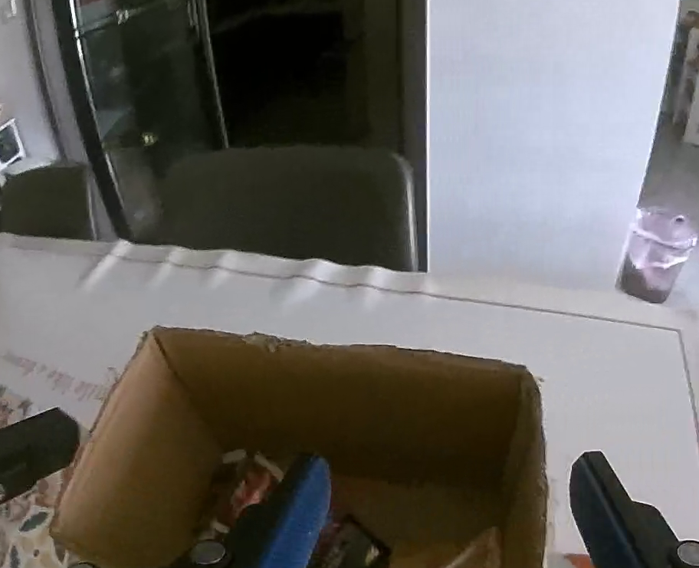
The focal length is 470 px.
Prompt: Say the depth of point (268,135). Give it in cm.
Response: Estimated at 190.6 cm.

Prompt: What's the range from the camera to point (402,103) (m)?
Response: I'd say 1.192 m.

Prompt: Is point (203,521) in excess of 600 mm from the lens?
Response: Nope

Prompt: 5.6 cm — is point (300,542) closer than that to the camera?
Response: Nope

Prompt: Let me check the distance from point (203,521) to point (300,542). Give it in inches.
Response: It's about 10.8 in.

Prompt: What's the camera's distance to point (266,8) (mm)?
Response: The camera is 2861 mm from point (266,8).

